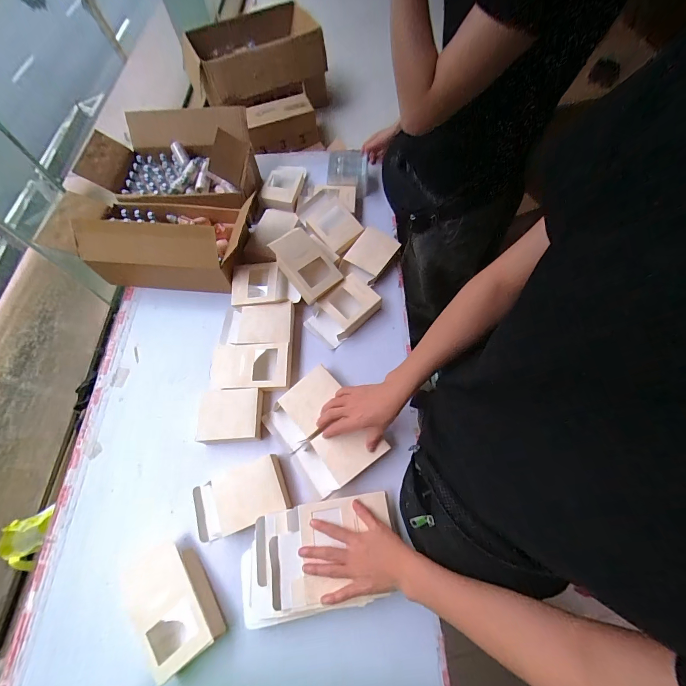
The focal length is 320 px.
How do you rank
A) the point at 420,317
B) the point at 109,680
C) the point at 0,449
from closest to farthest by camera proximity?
the point at 109,680
the point at 420,317
the point at 0,449

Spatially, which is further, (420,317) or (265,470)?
(420,317)

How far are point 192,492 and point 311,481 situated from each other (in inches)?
8.08

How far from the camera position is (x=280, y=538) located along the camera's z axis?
477mm

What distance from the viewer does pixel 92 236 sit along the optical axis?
632 millimetres

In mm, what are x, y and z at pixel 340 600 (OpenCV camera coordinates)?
(-3, 354, 441)

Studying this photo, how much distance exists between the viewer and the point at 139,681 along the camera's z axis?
0.441 m

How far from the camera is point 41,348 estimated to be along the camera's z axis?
53.87 inches

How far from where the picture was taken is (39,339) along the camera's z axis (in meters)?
1.384

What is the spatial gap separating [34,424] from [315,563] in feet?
4.813

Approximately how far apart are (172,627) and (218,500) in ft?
0.539

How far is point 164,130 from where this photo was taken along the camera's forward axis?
2.636ft

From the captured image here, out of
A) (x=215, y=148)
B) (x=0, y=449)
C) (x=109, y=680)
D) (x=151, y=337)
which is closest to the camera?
(x=109, y=680)

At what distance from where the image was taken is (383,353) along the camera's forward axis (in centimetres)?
65.4

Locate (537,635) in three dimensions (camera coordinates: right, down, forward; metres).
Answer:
(0.168, 0.253, 0.278)

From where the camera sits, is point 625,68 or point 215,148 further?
point 215,148

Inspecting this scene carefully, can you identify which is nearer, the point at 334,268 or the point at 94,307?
the point at 334,268

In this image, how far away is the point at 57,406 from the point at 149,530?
3.916 ft

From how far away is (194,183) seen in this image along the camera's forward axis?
76.7 cm

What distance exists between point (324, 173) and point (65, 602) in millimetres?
1017

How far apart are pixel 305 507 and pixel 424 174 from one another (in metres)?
0.656

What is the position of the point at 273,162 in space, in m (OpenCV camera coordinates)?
(-0.192, -0.497, 0.885)

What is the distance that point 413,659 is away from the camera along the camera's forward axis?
1.511 feet
